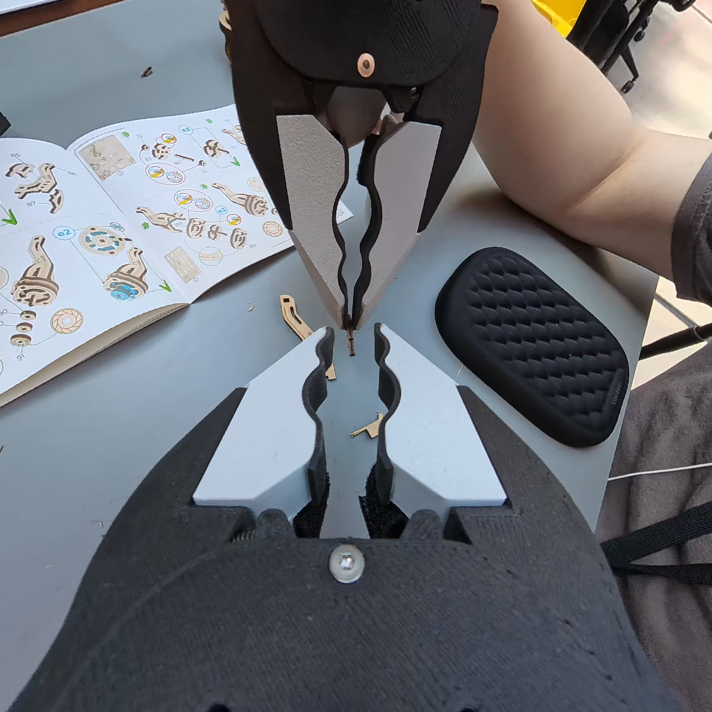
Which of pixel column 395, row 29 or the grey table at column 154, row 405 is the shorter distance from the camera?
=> Should be pixel column 395, row 29.
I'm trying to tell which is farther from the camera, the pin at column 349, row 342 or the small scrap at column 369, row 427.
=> The small scrap, I'd say.
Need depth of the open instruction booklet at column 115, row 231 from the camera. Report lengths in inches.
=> It's 8 in away.
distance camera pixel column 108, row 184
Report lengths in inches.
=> 8 in, roughly.
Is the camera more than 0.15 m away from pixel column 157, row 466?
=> no
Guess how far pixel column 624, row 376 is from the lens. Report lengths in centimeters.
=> Pixel column 624, row 376 sits about 26 cm away.
